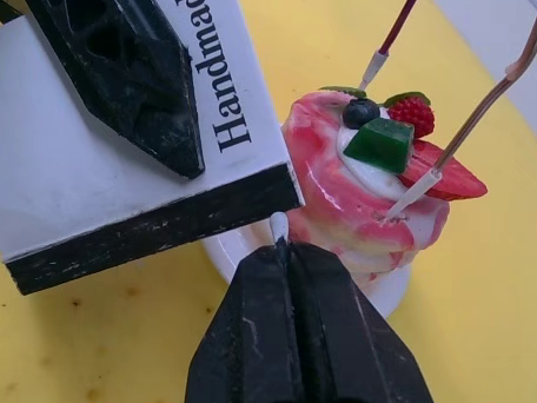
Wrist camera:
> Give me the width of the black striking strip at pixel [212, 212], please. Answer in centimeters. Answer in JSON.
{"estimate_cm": 1.1}
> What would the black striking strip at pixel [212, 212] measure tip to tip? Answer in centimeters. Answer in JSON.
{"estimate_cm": 8.0}
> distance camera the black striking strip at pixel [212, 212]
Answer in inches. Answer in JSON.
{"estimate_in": 4.6}
